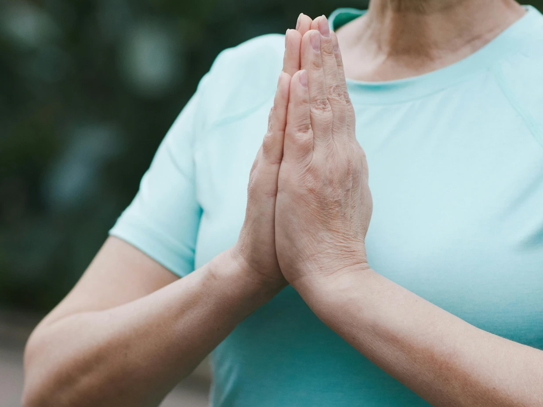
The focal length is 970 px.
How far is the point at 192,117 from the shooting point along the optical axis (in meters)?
1.47

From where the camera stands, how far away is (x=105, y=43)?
19.2ft

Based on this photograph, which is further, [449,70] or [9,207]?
[9,207]

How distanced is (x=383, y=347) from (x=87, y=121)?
4.87 m

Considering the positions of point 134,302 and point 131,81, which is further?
point 131,81

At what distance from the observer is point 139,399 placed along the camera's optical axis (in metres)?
1.32

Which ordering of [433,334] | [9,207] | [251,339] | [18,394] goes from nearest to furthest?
1. [433,334]
2. [251,339]
3. [18,394]
4. [9,207]

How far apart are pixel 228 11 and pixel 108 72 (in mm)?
929

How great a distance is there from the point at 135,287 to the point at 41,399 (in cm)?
20

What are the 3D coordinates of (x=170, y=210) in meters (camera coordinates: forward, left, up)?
(1.40, 0.15, -0.01)

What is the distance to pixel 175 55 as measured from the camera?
536cm

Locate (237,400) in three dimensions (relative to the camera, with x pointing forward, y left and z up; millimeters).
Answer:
(1334, 47, -271)

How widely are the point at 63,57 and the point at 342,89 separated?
4.97 meters

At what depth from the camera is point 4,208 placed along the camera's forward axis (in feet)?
21.8

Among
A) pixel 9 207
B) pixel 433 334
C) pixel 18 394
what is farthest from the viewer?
pixel 9 207

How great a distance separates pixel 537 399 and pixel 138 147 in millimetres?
4796

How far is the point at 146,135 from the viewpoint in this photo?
5.71m

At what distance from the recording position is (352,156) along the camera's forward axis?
3.92 feet

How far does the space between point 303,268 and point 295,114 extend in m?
0.19

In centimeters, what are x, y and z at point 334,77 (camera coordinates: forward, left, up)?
(121, -8, 16)

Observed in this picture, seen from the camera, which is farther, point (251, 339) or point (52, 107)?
point (52, 107)

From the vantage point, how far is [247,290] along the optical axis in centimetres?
120

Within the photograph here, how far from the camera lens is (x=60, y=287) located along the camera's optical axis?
580 centimetres
